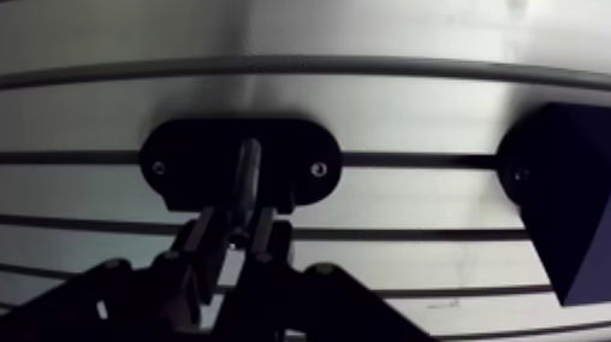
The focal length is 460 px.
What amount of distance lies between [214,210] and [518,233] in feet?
0.611

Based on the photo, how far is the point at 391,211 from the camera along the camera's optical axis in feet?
0.815

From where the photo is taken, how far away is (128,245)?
10.88 inches

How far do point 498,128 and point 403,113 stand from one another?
50mm

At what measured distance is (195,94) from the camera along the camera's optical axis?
218mm

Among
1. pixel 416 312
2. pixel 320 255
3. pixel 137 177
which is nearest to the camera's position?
pixel 137 177

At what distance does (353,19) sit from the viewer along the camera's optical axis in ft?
0.635

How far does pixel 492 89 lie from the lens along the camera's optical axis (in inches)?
8.16

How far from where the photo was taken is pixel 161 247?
0.275 m

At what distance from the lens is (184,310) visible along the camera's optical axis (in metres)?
0.126

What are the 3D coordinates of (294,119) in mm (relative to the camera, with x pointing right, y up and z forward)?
(-5, 24, 220)

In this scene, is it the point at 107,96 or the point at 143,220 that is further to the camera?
the point at 143,220

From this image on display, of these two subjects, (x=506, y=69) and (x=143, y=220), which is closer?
(x=506, y=69)

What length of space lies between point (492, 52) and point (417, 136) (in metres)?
0.056

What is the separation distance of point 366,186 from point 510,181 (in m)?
0.077

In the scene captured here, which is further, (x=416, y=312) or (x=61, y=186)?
(x=416, y=312)

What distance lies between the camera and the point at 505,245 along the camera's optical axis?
259 millimetres

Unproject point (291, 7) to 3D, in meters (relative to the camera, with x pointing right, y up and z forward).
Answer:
(-0.006, 0.071, 0.192)

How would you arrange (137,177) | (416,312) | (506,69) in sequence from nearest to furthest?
(506,69) → (137,177) → (416,312)

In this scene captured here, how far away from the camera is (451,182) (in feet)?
0.778

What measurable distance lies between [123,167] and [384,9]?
161 millimetres

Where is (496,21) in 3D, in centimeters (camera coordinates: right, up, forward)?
(8.6, 6.8, 18.8)

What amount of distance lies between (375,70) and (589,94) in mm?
114
